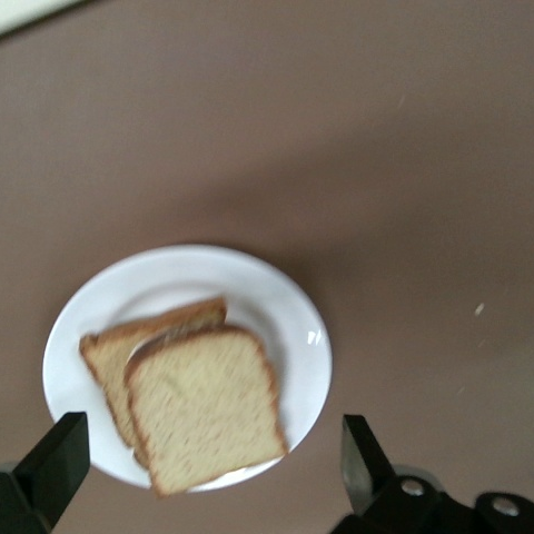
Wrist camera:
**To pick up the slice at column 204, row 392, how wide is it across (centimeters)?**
10.7 centimeters.

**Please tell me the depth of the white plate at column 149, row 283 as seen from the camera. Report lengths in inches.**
12.5 inches.

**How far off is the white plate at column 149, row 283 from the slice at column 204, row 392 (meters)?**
0.088 meters.

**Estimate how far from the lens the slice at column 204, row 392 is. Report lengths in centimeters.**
30.6 centimeters.

